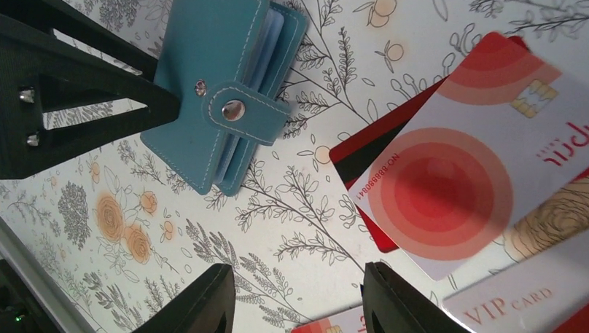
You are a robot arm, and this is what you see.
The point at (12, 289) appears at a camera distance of three hundred fifty-four millimetres.
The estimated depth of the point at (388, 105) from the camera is one hundred thirty-four millimetres.
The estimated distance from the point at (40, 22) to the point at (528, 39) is two hundred thirteen millimetres.
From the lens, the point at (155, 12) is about two hundred four millimetres away.
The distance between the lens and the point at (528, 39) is one hundred seven millimetres.
